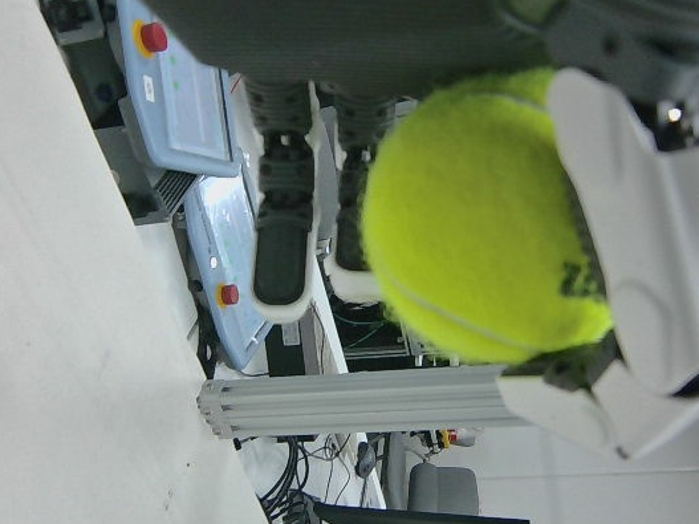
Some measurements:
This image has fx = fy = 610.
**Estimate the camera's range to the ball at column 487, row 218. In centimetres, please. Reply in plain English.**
10.3 centimeters or so.

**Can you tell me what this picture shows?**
A black and white robotic hand is holding a fuzzy yellow-green tennis ball, with a pale tabletop and equipment behind it.

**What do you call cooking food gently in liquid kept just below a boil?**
Simmering

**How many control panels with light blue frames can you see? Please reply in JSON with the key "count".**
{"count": 2}

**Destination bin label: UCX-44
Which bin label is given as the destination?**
The destination bin label is UCX-44.

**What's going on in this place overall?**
It looks like a lab or workshop seen at a tilted angle, with mechanical fingers gripping something up close. Behind them are a pale work surface, a grooved metal bar, electronic equipment and loose black cables. A grey chair and a plain pale wall are visible further back.

